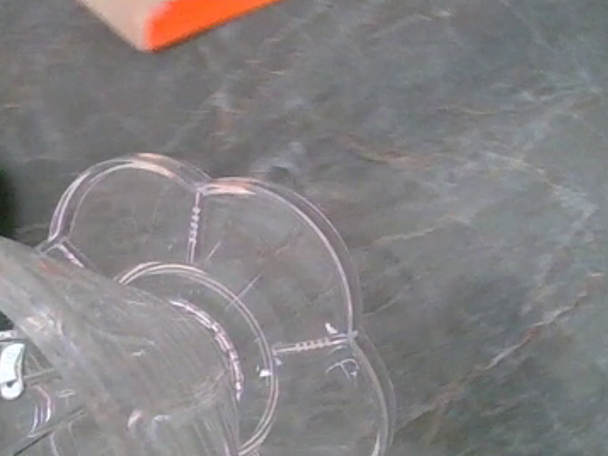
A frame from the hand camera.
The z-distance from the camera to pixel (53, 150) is 9.6 inches.
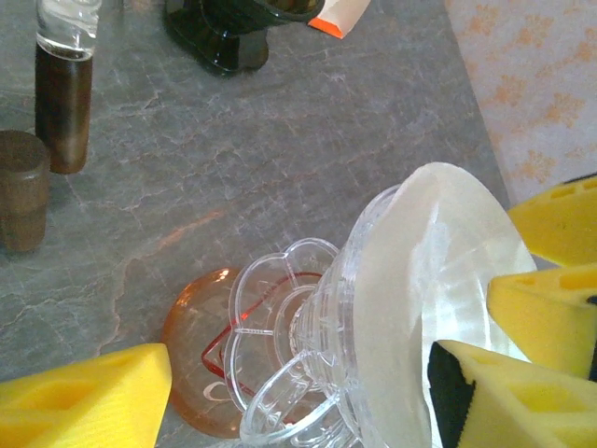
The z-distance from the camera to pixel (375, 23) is 19.0 inches.
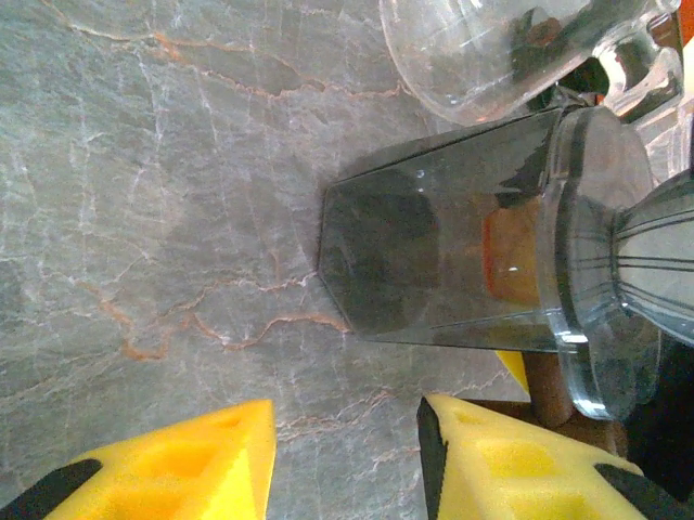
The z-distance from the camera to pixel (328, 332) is 7.2 inches.
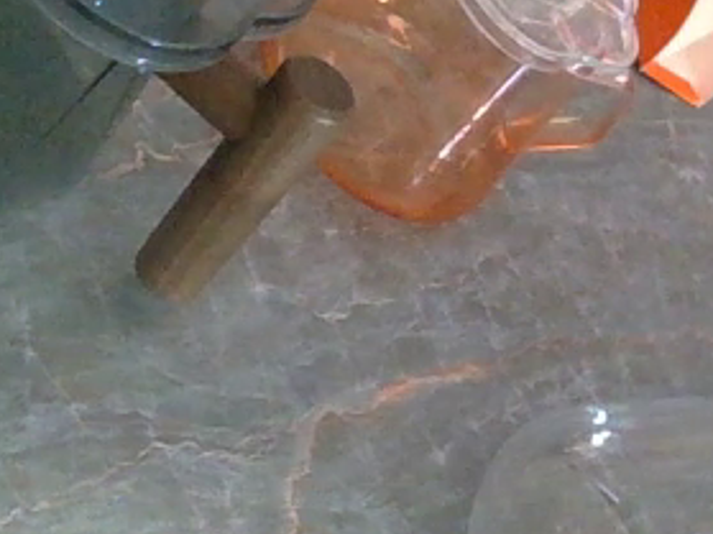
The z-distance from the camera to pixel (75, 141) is 10.0 inches.
